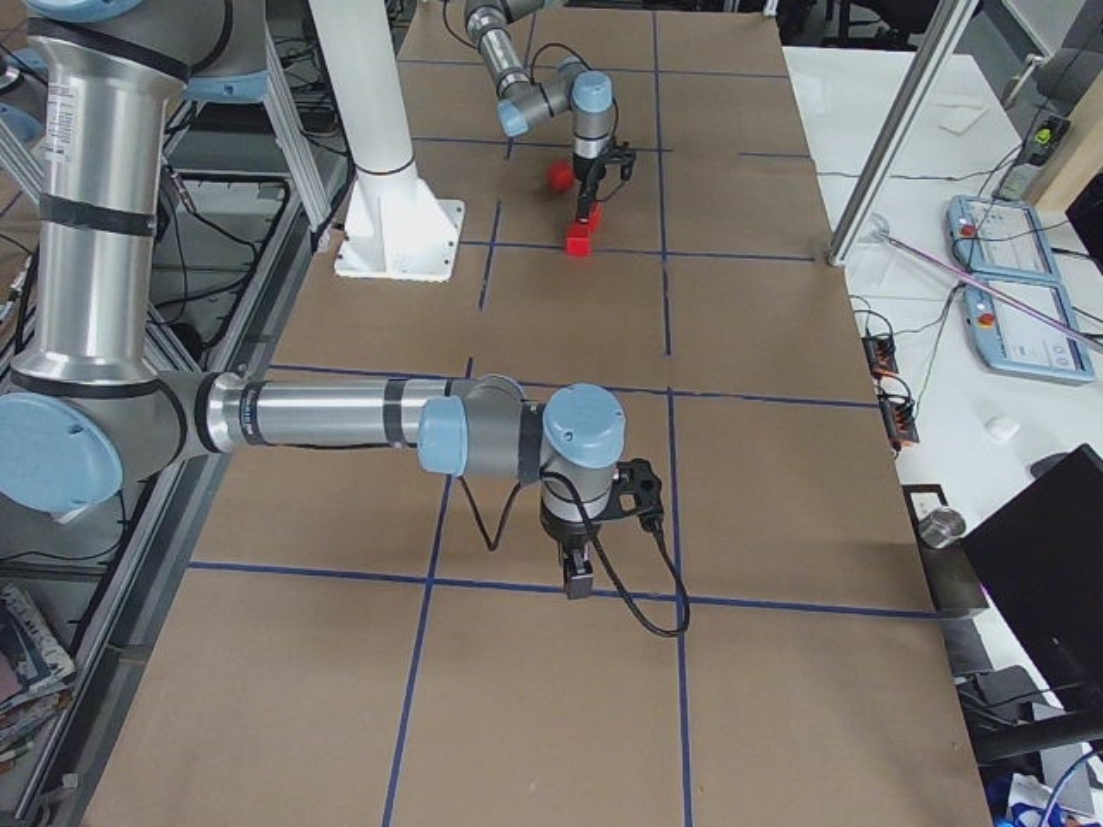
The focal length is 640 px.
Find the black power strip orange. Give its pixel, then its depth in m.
(879, 350), 1.387 m
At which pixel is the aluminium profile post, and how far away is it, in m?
(945, 26), 1.019 m
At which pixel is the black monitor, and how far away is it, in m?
(1036, 559), 0.861 m
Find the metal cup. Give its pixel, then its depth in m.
(938, 529), 1.085 m
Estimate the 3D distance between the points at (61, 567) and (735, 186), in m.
2.107
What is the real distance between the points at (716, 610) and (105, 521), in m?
1.784
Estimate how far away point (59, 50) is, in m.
0.513
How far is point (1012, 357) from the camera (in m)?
1.385
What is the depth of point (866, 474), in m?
1.130
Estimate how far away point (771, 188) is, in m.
1.611
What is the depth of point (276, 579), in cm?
102.8
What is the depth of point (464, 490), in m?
1.120
